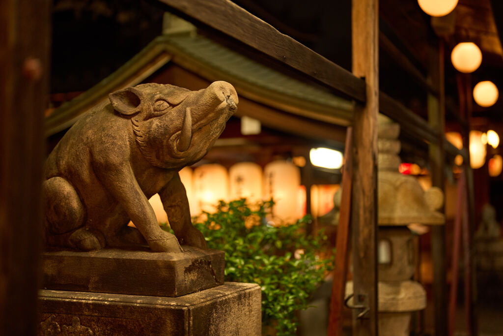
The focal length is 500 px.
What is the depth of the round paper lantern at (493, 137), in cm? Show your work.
Endpoints: (493, 130), (493, 148)
Real size ~ 37.3 cm
Size in the image = 148 - 130 = 18 px
Depth = focal length * real size / size in the image = 500 * 37.3 / 18 = 1036.1 cm
